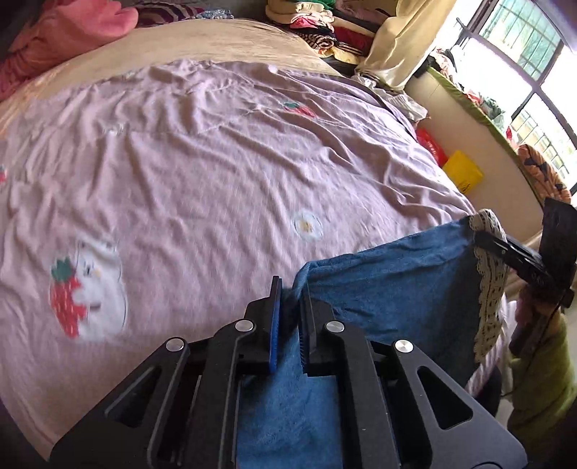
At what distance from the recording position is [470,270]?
16.8 centimetres

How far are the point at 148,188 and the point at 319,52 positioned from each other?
1.474m

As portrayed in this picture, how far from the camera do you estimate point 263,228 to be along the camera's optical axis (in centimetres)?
20.2

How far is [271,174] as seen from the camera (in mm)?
236

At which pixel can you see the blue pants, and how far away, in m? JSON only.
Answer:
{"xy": [389, 285], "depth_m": 0.165}

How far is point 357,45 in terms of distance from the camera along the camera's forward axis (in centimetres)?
111.9

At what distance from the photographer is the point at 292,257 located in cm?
19.8

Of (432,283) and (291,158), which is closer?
(432,283)

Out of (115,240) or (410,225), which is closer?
(115,240)

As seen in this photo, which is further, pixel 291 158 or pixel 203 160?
pixel 291 158

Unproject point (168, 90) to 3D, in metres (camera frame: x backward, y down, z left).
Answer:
(-0.275, -0.231, 0.198)

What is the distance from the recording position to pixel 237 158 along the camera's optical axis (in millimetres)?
232

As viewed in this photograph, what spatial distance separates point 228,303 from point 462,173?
1.529 m

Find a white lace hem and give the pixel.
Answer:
(488, 289)

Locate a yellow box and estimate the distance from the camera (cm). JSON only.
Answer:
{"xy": [462, 174], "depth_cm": 106.5}

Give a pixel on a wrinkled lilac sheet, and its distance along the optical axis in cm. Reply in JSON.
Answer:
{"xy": [216, 173], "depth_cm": 21.2}

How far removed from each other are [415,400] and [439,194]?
369 mm

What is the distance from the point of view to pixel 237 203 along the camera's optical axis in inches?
8.10

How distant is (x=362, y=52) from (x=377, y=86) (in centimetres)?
30.9

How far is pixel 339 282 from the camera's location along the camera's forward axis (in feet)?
0.489

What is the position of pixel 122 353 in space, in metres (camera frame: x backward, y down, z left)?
(-0.110, 0.091, 0.122)
